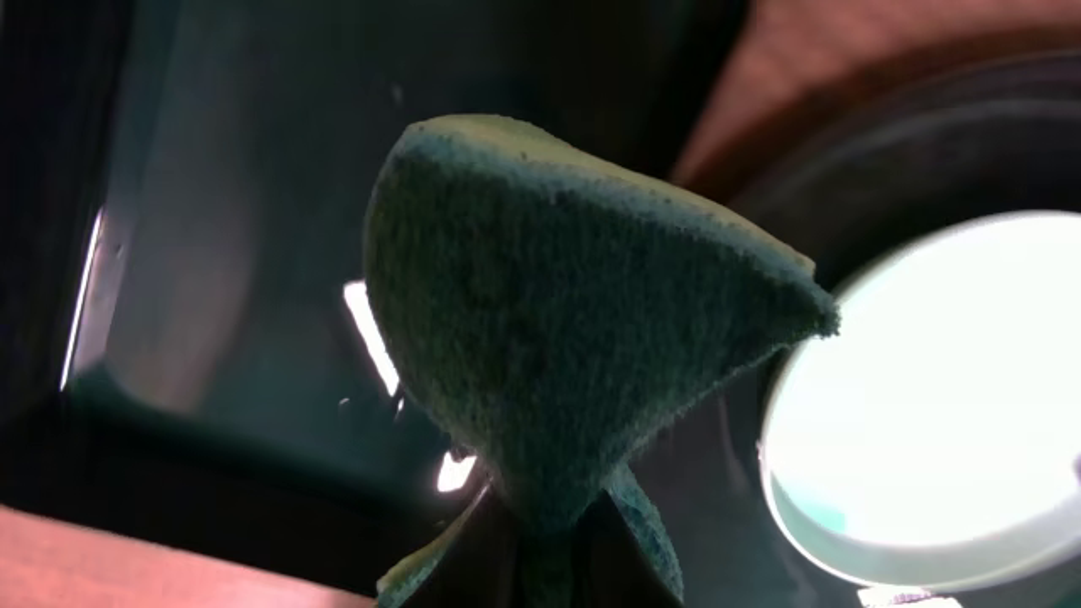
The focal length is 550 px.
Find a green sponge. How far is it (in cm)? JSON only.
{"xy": [580, 294], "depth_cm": 6.5}
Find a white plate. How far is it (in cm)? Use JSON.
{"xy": [921, 433], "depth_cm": 26.1}
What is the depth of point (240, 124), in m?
0.192
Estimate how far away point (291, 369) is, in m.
0.225
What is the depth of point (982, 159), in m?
0.218
